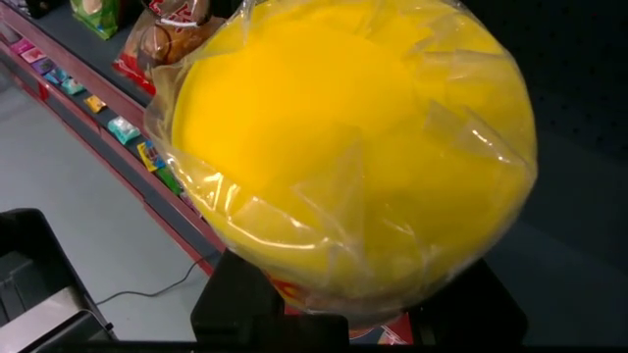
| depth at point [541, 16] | 33.6 cm |
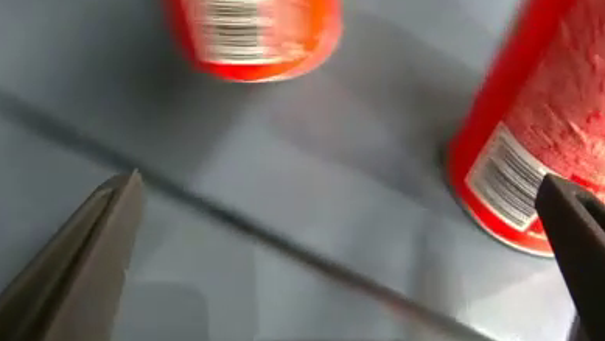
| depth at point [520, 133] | 13.6 cm |
